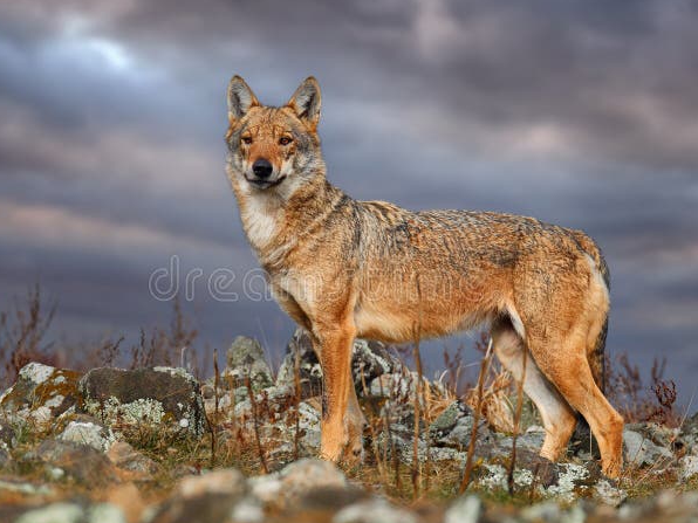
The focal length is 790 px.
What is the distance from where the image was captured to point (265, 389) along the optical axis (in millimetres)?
11127

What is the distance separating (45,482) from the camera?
4.93 m

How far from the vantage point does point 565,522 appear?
12.9ft

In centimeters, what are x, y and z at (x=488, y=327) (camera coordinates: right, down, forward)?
(153, 72, 868)

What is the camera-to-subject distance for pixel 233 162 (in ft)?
25.3

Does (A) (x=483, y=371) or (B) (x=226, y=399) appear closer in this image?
(A) (x=483, y=371)

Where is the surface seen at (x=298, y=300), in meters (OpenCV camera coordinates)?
(-0.49, 0.37, 7.57)

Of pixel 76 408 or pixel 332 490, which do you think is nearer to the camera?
pixel 332 490

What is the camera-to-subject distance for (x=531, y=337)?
8233 mm

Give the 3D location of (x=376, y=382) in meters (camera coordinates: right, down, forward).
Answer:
(0.38, 1.67, 10.94)

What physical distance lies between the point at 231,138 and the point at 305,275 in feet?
5.23

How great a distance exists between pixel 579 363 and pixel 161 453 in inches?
172

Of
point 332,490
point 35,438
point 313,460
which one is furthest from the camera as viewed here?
point 35,438

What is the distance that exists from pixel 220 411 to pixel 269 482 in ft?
16.4

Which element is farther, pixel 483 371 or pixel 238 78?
pixel 238 78

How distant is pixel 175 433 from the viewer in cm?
803

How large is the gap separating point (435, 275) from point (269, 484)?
175 inches

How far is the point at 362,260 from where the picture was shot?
790 cm

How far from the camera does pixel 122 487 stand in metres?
4.52

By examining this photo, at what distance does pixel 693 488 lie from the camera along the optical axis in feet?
27.7

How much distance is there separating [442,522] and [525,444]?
6.42 metres

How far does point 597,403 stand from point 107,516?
6303mm

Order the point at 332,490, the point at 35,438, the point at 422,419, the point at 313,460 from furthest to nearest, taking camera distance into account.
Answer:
1. the point at 422,419
2. the point at 35,438
3. the point at 313,460
4. the point at 332,490
